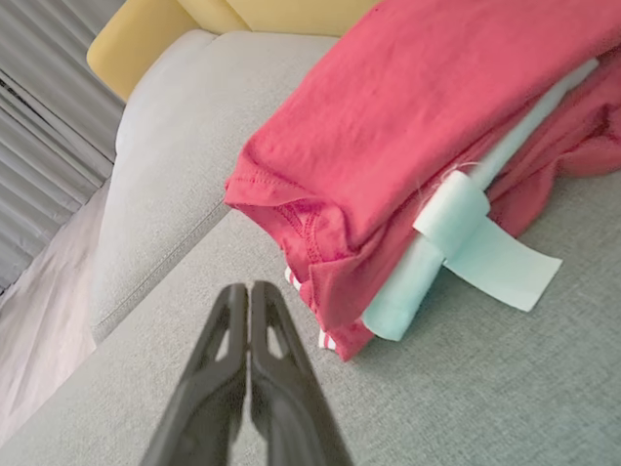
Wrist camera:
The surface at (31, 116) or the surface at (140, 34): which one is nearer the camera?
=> The surface at (140, 34).
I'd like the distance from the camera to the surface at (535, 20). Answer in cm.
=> 20.5 cm.
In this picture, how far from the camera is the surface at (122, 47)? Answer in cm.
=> 254.0 cm.
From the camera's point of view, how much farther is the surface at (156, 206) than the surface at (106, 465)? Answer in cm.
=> 39.5 cm.
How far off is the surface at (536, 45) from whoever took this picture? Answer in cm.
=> 19.4 cm.
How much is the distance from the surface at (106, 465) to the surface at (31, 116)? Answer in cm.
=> 366.2 cm.
